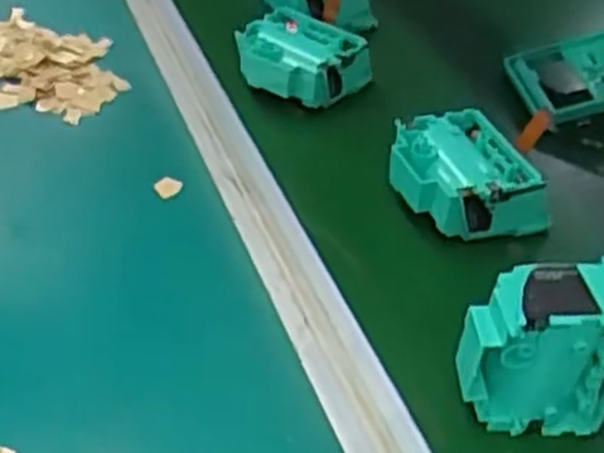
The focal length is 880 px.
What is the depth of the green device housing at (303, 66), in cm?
62.5
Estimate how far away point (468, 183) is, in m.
0.493
